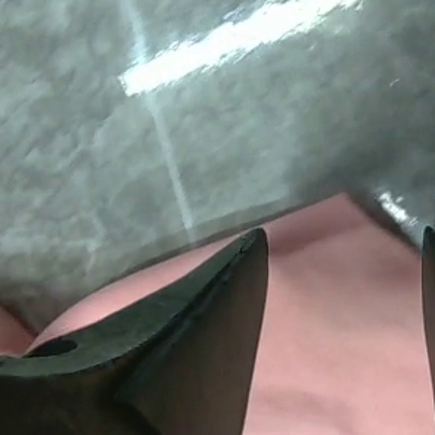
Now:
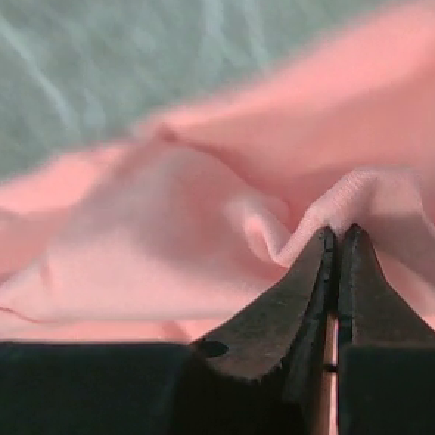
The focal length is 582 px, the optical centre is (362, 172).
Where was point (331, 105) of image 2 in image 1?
out of view
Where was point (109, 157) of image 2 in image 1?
out of view
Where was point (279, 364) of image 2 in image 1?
on the gripper
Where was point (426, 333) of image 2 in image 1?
on the gripper
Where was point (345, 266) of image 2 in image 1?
on the gripper
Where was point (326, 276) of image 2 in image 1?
on the gripper
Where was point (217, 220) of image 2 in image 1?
out of view
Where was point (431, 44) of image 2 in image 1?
out of view
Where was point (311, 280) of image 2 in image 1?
on the gripper
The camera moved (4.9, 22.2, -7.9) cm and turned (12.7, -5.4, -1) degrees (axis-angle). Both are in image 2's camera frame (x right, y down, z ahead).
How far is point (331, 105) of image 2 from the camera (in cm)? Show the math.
In image 1: out of view, so can't triangulate
Estimated depth ≈ 25.0 cm
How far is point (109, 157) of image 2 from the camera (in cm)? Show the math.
In image 1: out of view, so can't triangulate
Estimated depth ≈ 28.8 cm
